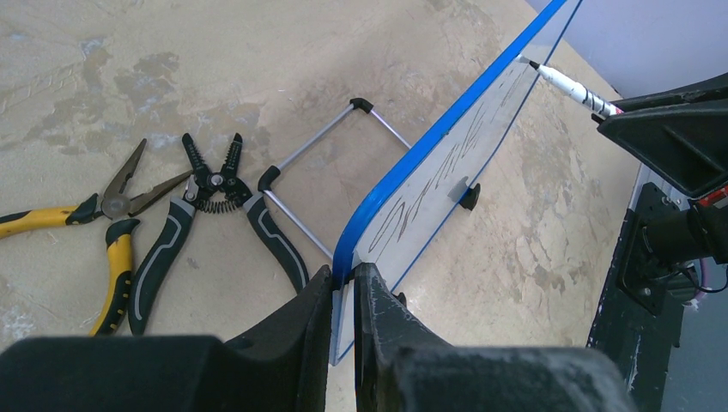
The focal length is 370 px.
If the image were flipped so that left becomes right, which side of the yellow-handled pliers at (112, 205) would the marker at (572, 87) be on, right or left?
left
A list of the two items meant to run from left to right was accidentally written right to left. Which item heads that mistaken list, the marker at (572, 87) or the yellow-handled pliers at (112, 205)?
the marker
